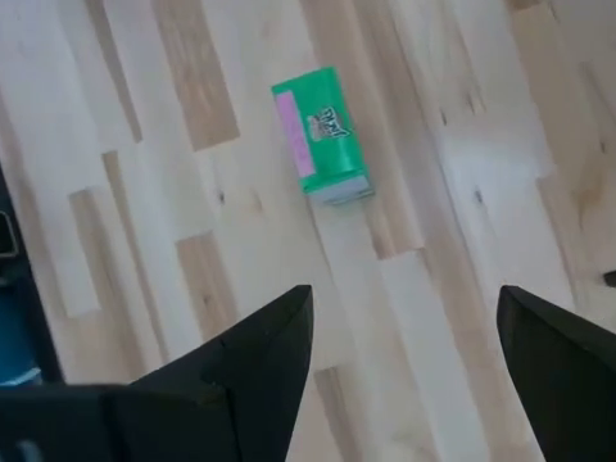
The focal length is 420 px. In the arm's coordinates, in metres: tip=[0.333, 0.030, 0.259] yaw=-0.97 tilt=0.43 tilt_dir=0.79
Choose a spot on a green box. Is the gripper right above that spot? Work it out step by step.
Green box: at (311, 107)
Going straight down, the gripper lands at: (405, 273)
Gap right in the image ~ -0.057 m
Gap up in the image ~ 0.106 m
Image right, in the arm's axes = (cos(yaw), sin(yaw)) = (cos(-0.97), sin(-0.97)) = (0.565, -0.825)
Image up, in the arm's axes = (-sin(yaw), cos(yaw)) = (0.825, 0.565)
Move = gap right * image right + gap up * image up = -0.057 * (0.565, -0.825) + 0.106 * (0.825, 0.565) = (0.055, 0.107) m
Goal = tip + move = (0.333, 0.030) + (0.055, 0.107) = (0.388, 0.137) m
Length of the move = sqrt(0.055**2 + 0.107**2) = 0.120 m
Lined up (within 0.02 m)? 0.120 >= 0.02, so no
